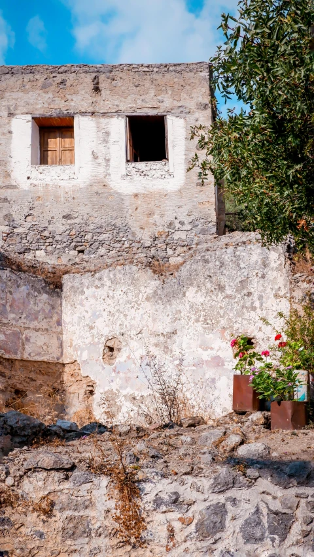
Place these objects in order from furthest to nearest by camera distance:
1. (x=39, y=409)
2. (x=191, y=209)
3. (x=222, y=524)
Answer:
(x=191, y=209) → (x=39, y=409) → (x=222, y=524)

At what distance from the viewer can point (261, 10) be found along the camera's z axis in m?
6.52

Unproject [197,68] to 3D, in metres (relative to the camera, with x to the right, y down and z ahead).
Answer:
(0.89, -4.57, 13.45)

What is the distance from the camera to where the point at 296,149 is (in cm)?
677

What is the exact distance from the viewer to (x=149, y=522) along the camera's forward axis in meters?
5.35

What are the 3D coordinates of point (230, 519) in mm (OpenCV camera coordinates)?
(632, 2074, 5316)

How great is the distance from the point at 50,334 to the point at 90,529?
200 inches

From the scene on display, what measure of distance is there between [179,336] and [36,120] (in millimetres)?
6775

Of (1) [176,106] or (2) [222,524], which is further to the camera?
(1) [176,106]

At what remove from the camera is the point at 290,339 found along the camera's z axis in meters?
8.10

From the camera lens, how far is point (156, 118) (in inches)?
535

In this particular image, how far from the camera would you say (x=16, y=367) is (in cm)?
950

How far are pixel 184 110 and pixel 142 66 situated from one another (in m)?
1.34

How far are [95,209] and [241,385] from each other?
650 centimetres

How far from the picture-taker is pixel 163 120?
13.6 m

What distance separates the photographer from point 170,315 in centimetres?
950

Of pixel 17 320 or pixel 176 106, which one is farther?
pixel 176 106

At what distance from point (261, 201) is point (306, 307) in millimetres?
1784

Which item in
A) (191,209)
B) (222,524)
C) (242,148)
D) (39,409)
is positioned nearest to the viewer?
(222,524)

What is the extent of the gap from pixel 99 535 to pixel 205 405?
3.75 m

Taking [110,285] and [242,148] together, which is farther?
[110,285]

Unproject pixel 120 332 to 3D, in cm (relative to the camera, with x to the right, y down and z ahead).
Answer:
(-57, 85, 975)

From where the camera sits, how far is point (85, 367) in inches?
388
